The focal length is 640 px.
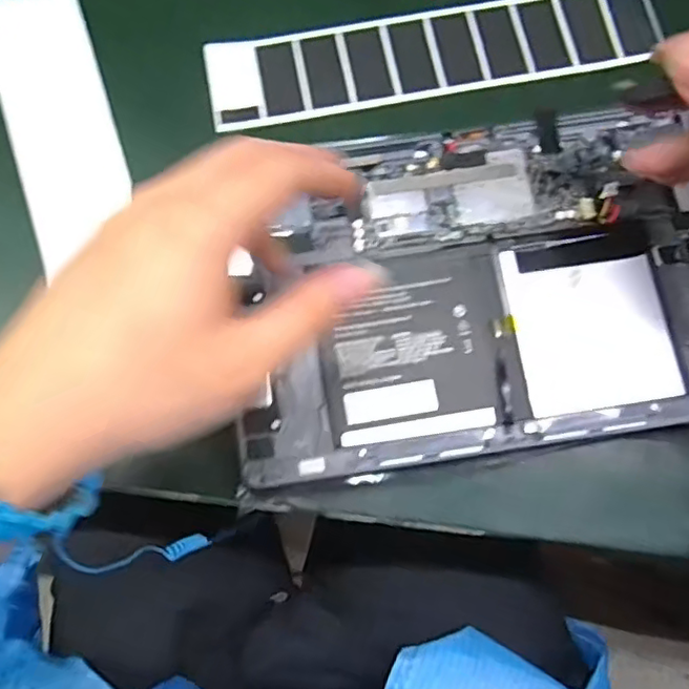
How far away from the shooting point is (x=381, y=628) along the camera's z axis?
451mm

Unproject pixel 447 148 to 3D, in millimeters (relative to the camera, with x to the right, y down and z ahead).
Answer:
(54, -104, 337)

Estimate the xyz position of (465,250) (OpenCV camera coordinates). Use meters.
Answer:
(0.062, -0.048, 0.326)

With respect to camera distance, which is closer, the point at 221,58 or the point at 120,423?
the point at 120,423

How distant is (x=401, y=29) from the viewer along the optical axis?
38.4 centimetres

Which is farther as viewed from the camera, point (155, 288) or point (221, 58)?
point (221, 58)

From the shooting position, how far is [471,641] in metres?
0.41

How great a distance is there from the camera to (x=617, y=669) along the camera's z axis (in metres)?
1.00

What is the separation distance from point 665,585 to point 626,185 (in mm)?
613

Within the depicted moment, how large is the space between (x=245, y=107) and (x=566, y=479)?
0.27 metres

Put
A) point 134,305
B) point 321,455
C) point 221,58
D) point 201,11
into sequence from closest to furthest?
1. point 134,305
2. point 321,455
3. point 221,58
4. point 201,11

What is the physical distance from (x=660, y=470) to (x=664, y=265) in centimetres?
10.3

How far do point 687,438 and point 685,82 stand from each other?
0.17 m

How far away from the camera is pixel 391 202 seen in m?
0.33

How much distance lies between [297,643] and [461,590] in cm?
12.3

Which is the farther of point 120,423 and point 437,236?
point 437,236

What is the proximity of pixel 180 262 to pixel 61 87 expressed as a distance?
24.4 centimetres

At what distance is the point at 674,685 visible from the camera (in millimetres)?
993

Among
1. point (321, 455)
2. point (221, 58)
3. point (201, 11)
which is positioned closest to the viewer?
point (321, 455)

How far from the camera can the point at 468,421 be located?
30.4cm

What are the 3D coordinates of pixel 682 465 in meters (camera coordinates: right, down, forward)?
(0.169, 0.061, 0.326)

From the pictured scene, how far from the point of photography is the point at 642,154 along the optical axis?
0.896ft

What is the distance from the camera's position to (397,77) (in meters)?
0.38
